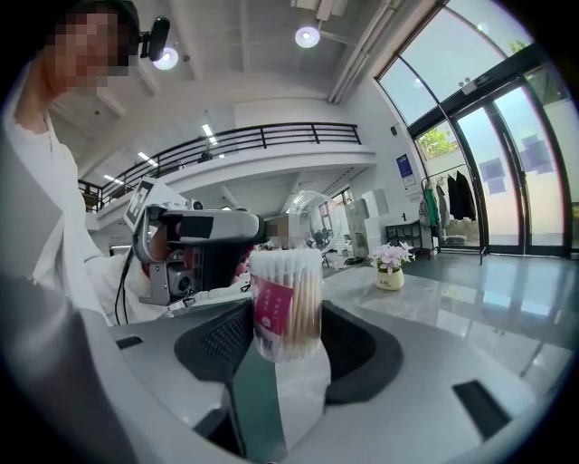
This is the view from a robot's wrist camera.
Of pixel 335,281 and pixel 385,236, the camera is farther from pixel 385,236.
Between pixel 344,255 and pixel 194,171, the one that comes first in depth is pixel 194,171.
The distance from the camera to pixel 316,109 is 9.6 ft.
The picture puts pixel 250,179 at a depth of 8.7 ft.
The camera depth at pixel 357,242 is 12.2 ft.
